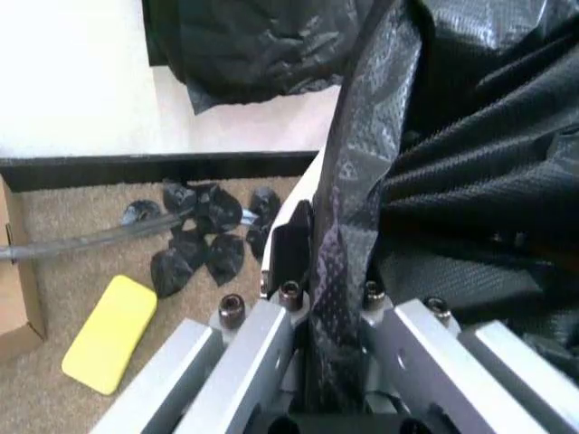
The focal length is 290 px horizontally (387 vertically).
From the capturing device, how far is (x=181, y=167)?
1.756 feet

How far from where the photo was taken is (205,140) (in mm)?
525

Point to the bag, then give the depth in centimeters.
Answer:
(349, 208), 8.7 centimeters

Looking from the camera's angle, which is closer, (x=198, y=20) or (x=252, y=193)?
(x=198, y=20)

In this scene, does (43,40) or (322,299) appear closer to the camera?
(322,299)

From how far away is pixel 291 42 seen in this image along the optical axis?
345 mm

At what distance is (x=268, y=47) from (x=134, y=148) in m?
0.284

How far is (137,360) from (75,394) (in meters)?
0.075

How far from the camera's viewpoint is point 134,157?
49.6 cm

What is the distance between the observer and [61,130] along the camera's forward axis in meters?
0.421

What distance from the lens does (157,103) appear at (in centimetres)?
44.5

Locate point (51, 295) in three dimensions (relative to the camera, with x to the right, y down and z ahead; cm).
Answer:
(-33.9, 8.1, 41.0)

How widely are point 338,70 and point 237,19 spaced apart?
0.524 ft

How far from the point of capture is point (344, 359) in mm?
86

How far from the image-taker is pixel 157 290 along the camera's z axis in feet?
1.487

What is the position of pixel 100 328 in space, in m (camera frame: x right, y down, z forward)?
(-0.251, 0.110, 0.386)

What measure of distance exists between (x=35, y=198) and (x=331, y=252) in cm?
56.4
